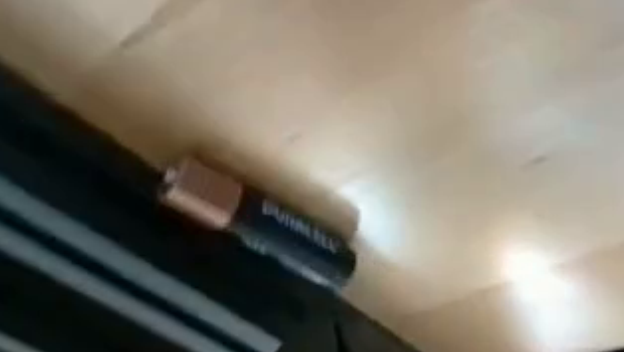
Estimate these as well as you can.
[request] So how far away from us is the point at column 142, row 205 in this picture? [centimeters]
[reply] 12.5 centimetres.
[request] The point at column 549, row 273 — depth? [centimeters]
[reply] 14.9 centimetres.
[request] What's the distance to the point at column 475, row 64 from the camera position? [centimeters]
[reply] 10.6 centimetres.
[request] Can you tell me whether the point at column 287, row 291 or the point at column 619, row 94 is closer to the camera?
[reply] The point at column 619, row 94.
